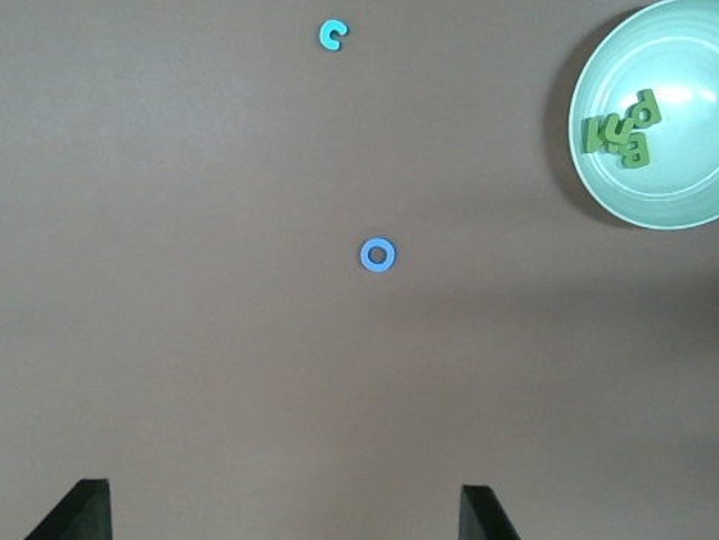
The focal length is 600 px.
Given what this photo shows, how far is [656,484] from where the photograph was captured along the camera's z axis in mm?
640

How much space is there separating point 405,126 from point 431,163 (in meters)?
0.042

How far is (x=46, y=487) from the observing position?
0.617 metres

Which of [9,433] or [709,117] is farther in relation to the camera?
[9,433]

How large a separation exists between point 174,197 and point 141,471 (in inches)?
11.69

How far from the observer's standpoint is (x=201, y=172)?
55.6 centimetres

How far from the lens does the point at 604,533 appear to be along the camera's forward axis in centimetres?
65.1

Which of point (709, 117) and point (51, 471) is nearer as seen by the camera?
point (709, 117)

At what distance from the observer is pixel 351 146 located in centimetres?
55.7

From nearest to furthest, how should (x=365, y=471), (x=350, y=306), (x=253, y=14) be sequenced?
(x=253, y=14) < (x=350, y=306) < (x=365, y=471)

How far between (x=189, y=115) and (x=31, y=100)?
148 mm

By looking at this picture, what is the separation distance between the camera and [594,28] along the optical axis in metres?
0.543

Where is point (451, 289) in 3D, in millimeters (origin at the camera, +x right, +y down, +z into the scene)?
(89, 19, 588)

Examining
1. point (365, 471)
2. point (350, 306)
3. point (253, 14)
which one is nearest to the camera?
point (253, 14)

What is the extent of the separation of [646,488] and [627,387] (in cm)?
12.0

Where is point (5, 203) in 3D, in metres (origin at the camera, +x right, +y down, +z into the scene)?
(-0.342, -0.065, 0.553)

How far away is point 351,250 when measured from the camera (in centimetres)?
57.6

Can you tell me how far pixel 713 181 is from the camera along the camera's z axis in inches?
22.27

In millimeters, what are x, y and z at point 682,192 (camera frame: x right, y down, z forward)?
(299, -71, 568)

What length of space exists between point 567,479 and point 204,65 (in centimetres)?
55.4

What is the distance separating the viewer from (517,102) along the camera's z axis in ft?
1.817

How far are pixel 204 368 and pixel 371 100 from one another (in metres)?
0.310

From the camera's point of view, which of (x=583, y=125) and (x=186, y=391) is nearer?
(x=583, y=125)
